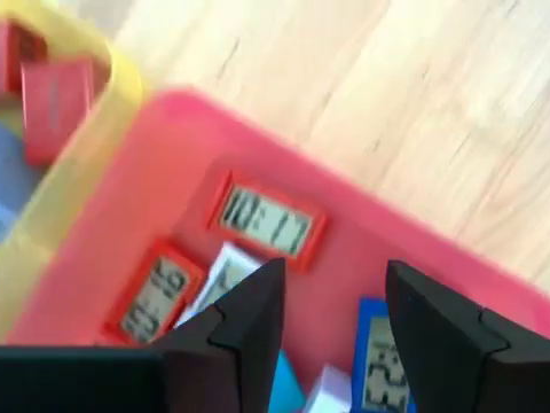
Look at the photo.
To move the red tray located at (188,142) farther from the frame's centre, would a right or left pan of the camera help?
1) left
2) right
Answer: 2) right
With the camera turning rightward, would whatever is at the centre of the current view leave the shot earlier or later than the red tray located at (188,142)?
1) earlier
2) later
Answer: 2) later
